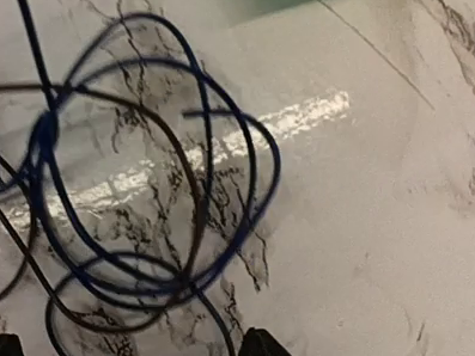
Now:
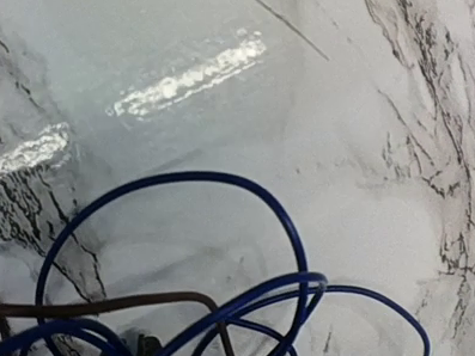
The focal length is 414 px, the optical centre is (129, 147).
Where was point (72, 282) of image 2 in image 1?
[244, 262]
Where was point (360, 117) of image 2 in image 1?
[454, 154]
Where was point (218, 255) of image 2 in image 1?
[351, 249]
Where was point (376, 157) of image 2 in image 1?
[464, 186]
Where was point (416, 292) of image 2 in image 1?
out of view
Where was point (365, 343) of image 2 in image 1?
[448, 338]
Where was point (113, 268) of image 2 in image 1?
[275, 251]
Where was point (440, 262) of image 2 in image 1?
out of view
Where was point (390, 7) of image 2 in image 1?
out of view
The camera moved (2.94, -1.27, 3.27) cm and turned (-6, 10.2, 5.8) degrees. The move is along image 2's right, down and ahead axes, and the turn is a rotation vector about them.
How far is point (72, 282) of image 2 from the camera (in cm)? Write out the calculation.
In image 1: (244, 262)
Lens distortion: too large to triangulate
Estimated depth ≈ 9.4 cm
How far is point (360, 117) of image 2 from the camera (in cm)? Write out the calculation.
In image 1: (454, 154)
Lens distortion: too large to triangulate
Estimated depth ≈ 9.9 cm
